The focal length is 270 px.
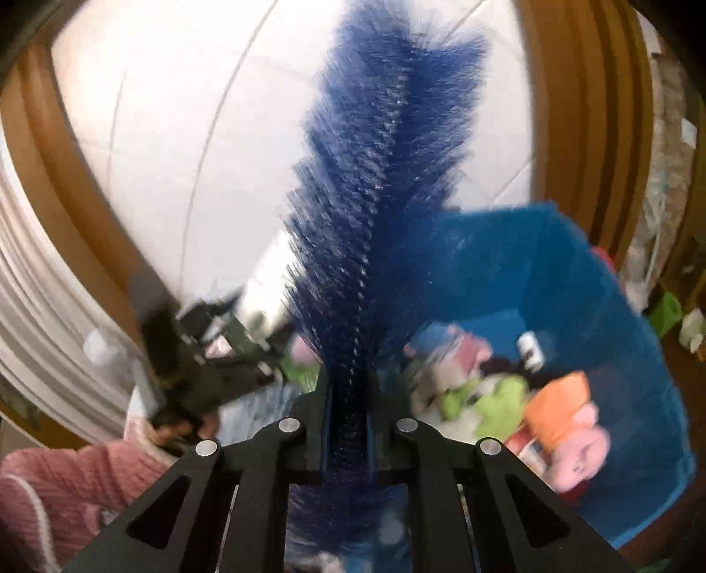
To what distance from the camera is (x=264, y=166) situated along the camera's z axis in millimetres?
674

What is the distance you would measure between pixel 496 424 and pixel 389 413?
315 mm

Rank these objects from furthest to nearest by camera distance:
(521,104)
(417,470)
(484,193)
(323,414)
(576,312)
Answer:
(484,193) > (521,104) > (576,312) > (323,414) > (417,470)

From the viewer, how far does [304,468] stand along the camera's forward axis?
0.06 metres

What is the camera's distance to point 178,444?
19.2cm

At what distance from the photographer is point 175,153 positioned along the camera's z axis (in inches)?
23.63

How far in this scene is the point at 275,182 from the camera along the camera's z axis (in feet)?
2.34

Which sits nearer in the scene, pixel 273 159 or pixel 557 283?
pixel 557 283

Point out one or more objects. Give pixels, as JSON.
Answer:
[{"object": "blue brush", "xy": [375, 176]}, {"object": "plush pig", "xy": [574, 445]}]

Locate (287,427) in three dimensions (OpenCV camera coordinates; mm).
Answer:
(-19, 41, 74)

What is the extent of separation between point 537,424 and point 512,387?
10.1 cm

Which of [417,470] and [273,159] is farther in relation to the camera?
[273,159]

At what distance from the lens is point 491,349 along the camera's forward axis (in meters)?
0.52

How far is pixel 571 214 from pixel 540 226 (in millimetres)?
327

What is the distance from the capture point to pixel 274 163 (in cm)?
67.2

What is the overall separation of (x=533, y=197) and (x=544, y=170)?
8.9 centimetres

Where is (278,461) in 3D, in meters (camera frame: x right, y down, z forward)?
(-0.020, 0.045, 0.062)

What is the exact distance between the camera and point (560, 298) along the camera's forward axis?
38.3 cm
